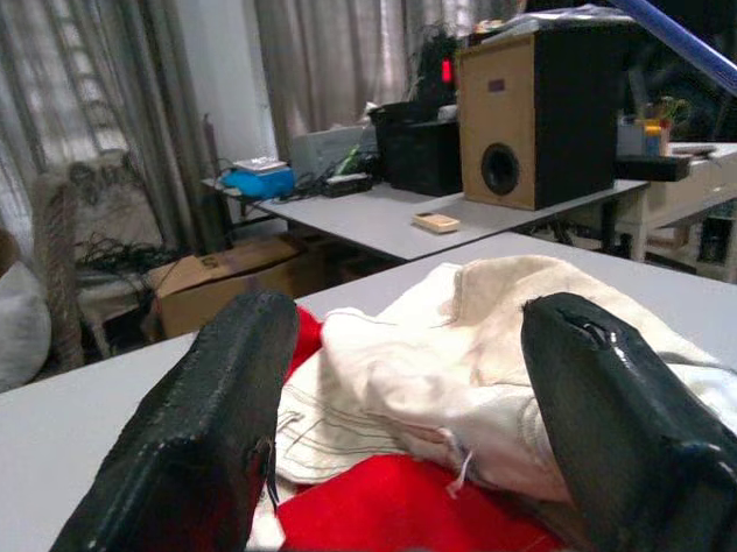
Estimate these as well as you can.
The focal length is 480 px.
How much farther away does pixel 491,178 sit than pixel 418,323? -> I'd say 54.2cm.
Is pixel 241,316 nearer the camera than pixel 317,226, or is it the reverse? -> Pixel 241,316 is the nearer one.
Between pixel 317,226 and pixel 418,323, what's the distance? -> Best guess: 60.8cm.
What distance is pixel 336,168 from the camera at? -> The camera is 144.5cm from pixel 336,168.
